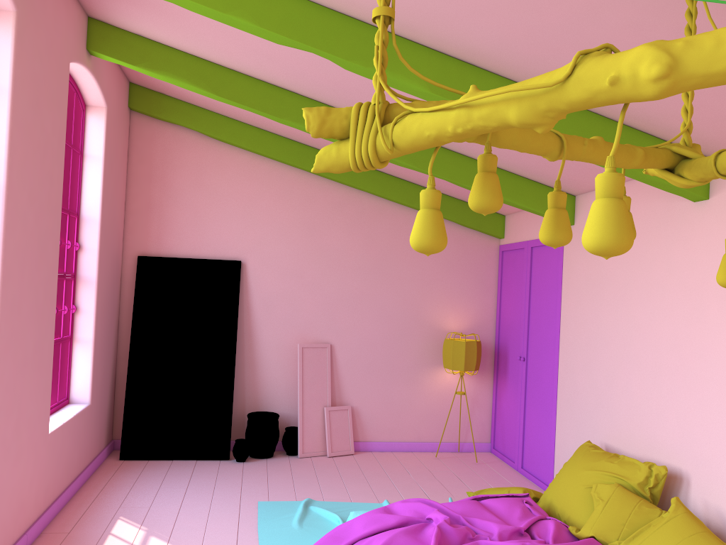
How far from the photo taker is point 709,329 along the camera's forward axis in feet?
13.7

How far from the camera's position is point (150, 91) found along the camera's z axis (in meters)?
7.06

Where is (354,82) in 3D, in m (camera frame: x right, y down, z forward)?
(-0.07, -1.54, 4.91)

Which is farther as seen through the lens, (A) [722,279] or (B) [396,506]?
(B) [396,506]

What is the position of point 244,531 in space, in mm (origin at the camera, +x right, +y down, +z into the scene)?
(-926, 1970, 4932)

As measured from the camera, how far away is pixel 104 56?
536cm

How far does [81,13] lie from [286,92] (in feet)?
5.75

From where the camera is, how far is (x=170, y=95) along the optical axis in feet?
23.1

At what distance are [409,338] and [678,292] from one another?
3656 millimetres

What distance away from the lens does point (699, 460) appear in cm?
419

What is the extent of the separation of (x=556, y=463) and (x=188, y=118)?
17.7 feet

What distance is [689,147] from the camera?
2.30 meters

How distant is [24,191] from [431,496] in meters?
4.33

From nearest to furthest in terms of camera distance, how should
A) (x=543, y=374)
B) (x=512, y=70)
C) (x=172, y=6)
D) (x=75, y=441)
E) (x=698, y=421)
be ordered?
(x=512, y=70) → (x=698, y=421) → (x=172, y=6) → (x=75, y=441) → (x=543, y=374)

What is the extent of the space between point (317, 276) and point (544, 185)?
9.37 feet

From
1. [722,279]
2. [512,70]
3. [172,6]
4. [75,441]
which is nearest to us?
[722,279]

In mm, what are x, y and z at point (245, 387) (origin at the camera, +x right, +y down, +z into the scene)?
(-1369, 1251, 7335)

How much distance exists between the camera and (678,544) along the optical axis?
12.1ft

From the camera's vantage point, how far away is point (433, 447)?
25.2 feet

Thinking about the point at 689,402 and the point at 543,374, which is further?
the point at 543,374

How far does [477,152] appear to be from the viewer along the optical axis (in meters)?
5.67

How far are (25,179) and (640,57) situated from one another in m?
3.99

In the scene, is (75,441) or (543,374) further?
(543,374)
